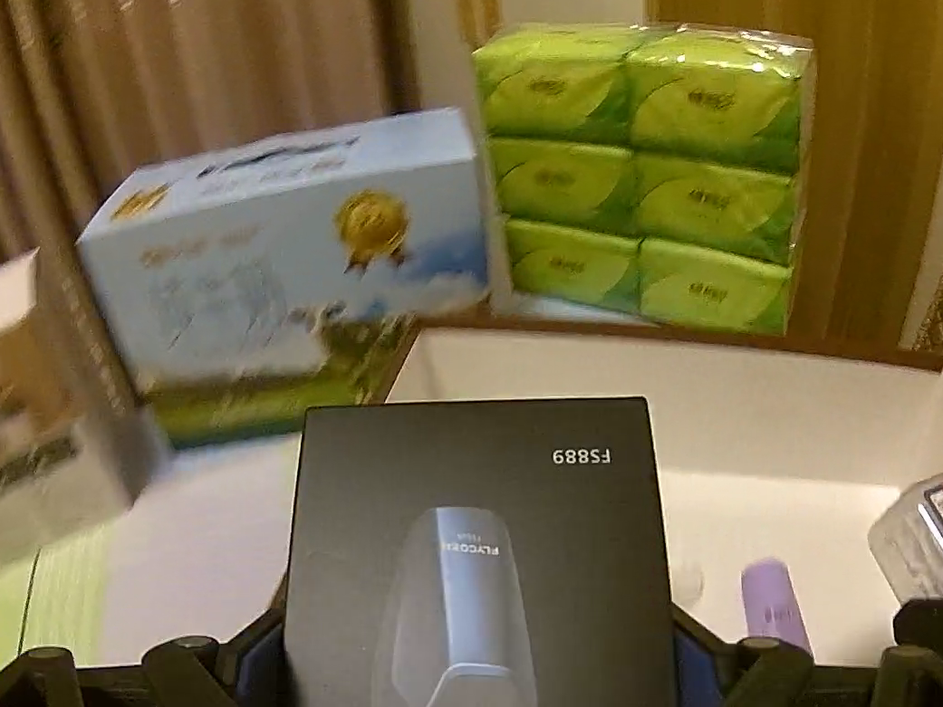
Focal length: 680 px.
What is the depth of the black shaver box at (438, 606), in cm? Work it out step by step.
Real span ≈ 7.3 cm
Edge pixels: (286, 610), (668, 601)
Apparent span = √((668 − 286)² + (610 − 601)²) = 382 px
Depth = focal length × real span / apparent span = 680 × 7.3 / 382 = 13.0 cm
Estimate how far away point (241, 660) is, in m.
0.108
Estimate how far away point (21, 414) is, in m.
0.380
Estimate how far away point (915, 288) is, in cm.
84.9
